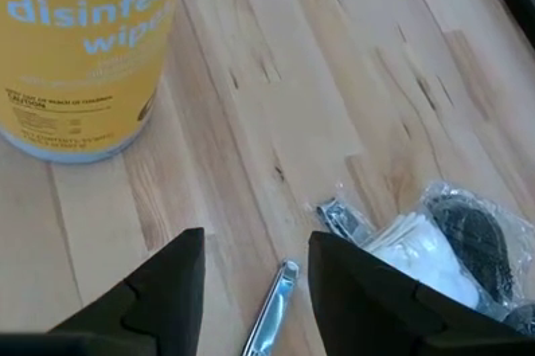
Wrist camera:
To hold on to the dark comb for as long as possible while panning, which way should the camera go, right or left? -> Right
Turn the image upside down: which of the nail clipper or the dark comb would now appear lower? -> The dark comb
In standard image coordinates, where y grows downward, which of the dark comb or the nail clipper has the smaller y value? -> The dark comb
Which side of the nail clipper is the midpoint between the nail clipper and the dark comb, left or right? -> Right
